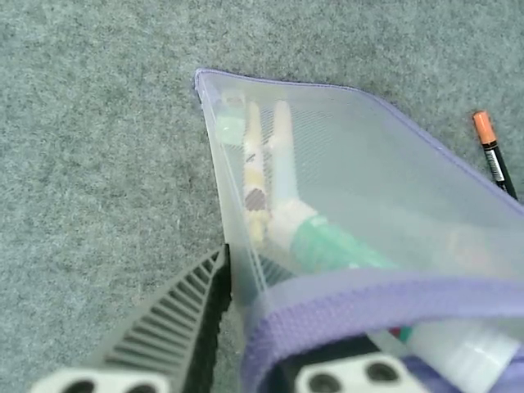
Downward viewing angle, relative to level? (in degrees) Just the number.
76

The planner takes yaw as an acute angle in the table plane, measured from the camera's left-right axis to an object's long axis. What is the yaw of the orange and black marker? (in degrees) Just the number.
65

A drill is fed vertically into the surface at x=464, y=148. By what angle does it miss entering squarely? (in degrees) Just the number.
0

